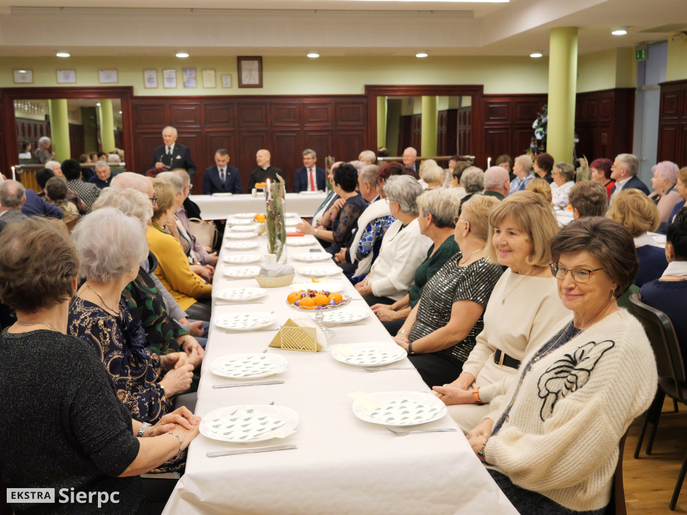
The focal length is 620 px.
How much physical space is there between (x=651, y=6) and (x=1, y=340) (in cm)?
829

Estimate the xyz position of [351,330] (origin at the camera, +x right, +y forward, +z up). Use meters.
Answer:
(0.03, 2.70, -0.32)

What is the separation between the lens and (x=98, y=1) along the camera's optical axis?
8336mm

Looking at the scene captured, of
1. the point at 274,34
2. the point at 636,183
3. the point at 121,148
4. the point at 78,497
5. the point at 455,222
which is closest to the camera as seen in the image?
the point at 78,497

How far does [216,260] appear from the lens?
221 inches

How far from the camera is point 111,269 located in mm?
2090

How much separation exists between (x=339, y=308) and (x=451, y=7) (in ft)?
24.5

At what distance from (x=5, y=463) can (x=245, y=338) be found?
1.22 meters

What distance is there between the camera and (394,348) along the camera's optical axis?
7.77ft

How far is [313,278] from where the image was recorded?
3598 mm

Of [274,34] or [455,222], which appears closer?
[455,222]

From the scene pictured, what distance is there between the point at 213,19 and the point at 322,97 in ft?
8.65

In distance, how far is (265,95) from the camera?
11500 mm

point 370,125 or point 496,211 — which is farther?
point 370,125

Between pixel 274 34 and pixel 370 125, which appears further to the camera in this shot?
pixel 370 125

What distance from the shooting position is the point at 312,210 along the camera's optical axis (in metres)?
8.88

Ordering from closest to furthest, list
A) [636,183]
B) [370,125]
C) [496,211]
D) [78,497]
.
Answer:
[78,497] → [496,211] → [636,183] → [370,125]

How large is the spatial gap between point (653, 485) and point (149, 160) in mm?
10395

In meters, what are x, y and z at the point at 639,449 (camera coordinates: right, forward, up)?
(1.54, 3.22, -1.00)

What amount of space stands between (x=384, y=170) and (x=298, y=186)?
5070 mm

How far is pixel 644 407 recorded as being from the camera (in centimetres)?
156

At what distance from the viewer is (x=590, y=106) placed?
1188 cm

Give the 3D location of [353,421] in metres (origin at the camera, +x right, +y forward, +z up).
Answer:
(0.03, 1.81, -0.48)
